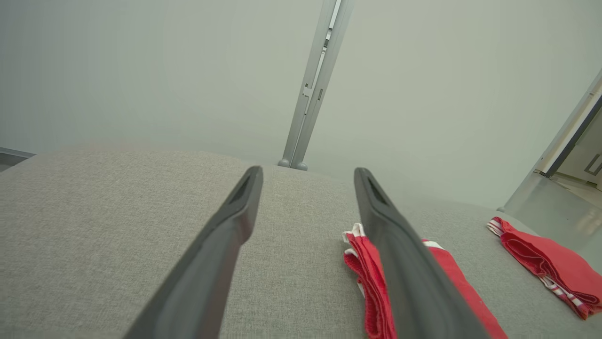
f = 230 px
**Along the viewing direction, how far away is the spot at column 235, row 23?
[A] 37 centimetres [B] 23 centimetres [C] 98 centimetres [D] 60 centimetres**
D

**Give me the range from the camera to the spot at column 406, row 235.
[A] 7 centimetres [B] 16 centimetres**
A

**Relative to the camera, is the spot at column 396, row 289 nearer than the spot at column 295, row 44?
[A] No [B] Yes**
B

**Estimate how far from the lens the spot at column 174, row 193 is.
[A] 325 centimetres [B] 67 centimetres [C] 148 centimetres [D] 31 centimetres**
D

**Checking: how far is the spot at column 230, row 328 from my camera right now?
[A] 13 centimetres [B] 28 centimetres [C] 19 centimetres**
C

